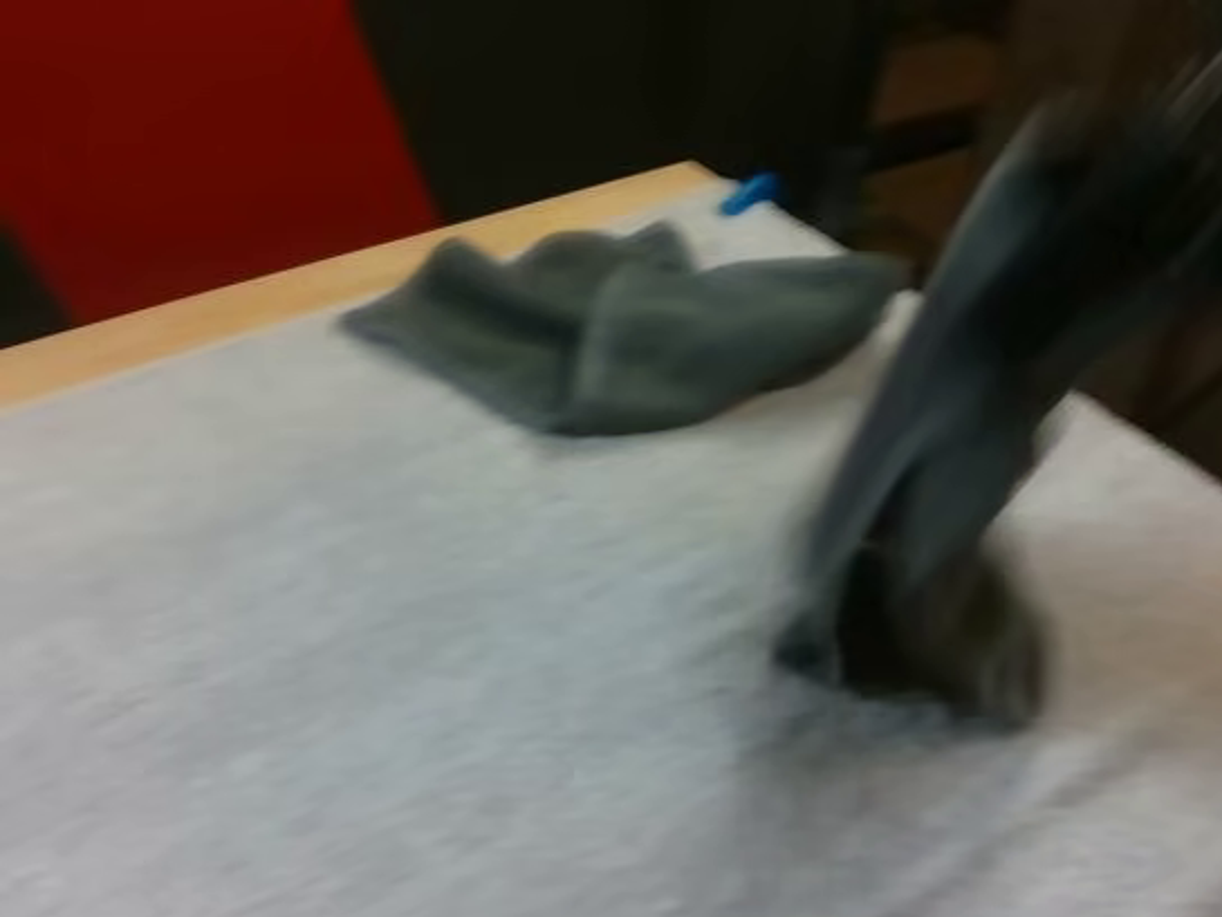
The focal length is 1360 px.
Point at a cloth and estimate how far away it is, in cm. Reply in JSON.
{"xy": [595, 335], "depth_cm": 65.7}
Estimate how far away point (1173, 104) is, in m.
0.304
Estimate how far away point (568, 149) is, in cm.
131.4
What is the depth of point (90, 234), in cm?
105.9
